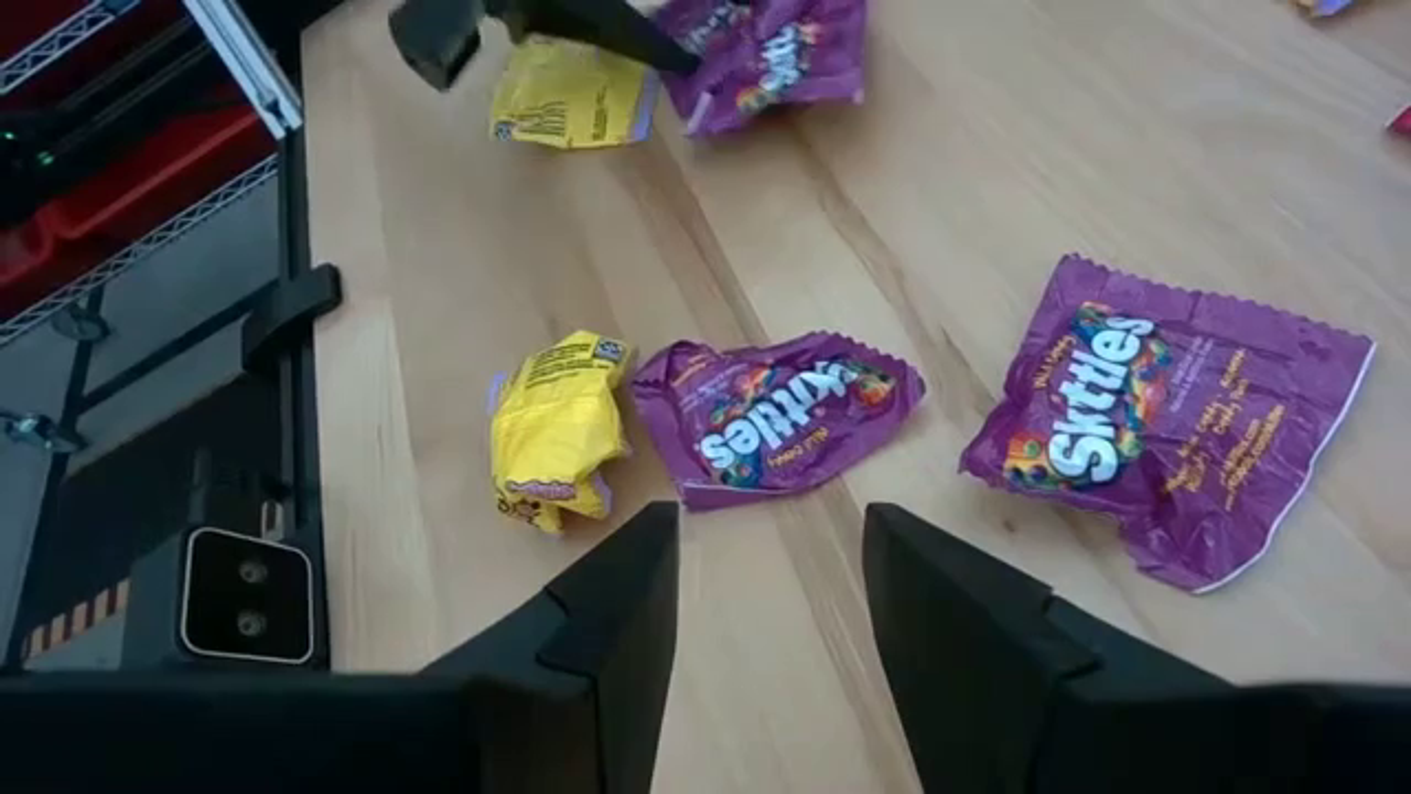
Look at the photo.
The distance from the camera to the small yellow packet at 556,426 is 21.4 cm.
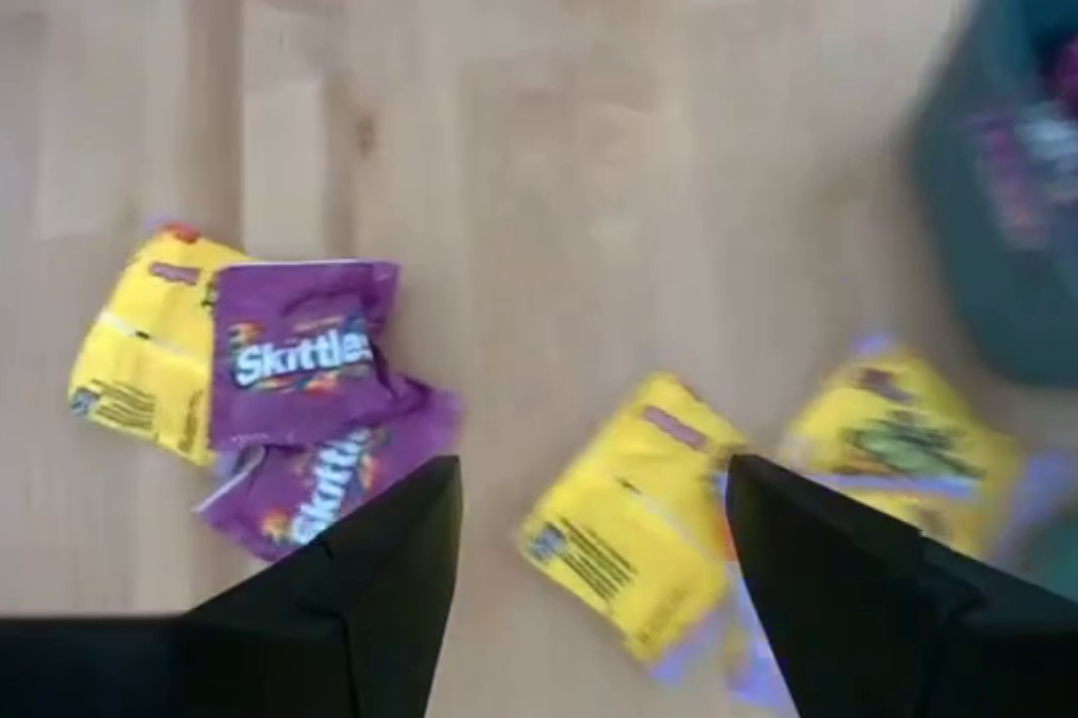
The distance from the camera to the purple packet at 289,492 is 23.3 cm.
